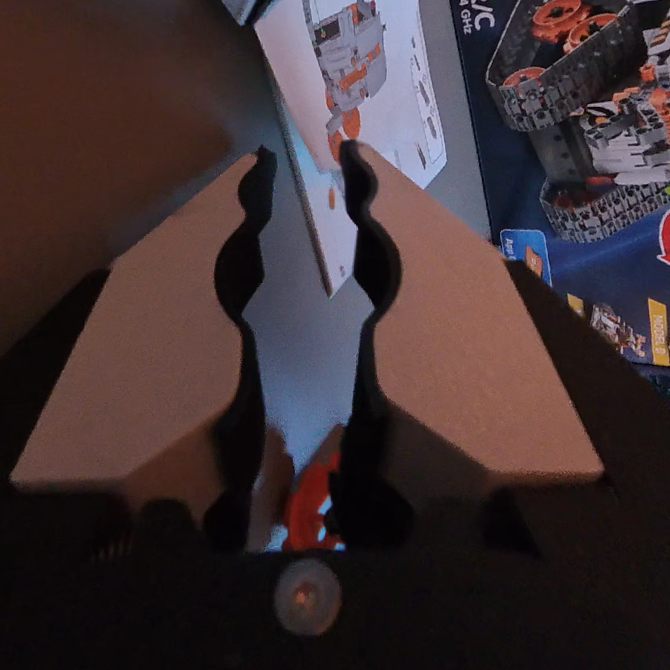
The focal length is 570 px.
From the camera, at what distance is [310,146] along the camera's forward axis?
17.1cm

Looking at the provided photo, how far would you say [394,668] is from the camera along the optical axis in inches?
2.12

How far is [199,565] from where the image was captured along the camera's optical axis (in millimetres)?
59

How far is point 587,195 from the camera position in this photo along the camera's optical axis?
0.306 m

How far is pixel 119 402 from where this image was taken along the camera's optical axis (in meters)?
0.075

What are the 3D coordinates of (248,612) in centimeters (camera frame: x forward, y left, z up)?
(5.6, 0.8, -2.3)

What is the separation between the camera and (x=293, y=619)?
59mm

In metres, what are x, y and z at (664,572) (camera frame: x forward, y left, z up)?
(0.064, -0.032, -0.021)

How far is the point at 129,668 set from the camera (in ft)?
0.175

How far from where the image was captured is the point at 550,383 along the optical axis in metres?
0.079

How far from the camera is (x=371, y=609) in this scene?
0.186ft
